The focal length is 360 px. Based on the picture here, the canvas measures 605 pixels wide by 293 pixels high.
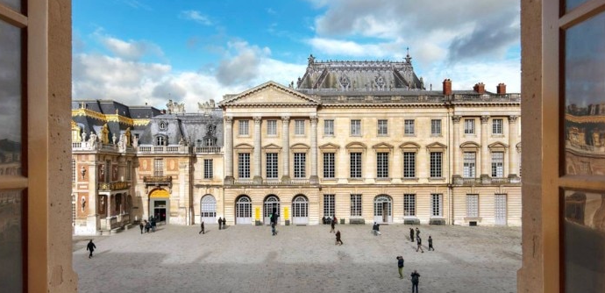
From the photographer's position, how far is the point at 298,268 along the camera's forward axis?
18511 millimetres

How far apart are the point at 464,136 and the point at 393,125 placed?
6.43 m

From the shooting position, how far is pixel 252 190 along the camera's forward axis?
32.7m

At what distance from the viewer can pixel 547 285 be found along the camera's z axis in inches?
94.2

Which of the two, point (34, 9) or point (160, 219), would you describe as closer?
point (34, 9)

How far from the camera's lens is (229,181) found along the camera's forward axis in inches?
1280

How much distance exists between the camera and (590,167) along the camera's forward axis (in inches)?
81.4

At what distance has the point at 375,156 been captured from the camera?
33.5m

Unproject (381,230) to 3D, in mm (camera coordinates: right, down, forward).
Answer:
(6470, 6864, 29904)

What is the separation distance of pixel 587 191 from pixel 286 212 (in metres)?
31.2

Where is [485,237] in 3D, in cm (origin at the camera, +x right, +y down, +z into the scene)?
(1362, 677, 2748)

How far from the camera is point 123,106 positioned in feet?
132

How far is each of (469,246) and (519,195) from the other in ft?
47.2

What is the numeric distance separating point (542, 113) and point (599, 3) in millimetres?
728

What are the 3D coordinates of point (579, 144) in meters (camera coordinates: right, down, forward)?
(1.60, -0.01, 2.14)

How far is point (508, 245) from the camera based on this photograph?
24697mm

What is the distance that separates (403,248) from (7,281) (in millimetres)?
23523

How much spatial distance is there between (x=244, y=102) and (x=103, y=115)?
1454 centimetres

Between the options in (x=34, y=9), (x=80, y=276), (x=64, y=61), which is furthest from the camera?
(x=80, y=276)

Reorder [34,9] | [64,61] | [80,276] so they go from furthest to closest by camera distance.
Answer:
[80,276] → [64,61] → [34,9]

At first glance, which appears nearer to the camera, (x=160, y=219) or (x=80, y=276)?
(x=80, y=276)

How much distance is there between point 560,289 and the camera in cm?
228
